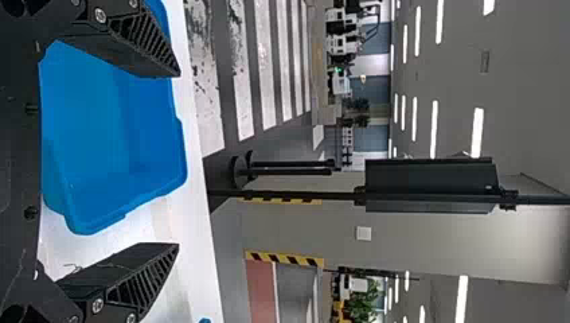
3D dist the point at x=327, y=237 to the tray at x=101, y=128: 2.43m
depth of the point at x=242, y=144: 2.92m
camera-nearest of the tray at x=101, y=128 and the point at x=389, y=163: the tray at x=101, y=128
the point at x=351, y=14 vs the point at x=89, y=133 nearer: the point at x=89, y=133
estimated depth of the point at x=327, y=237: 2.66m
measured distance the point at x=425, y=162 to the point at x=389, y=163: 0.21m
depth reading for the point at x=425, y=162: 1.72m
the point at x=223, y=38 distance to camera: 2.49m
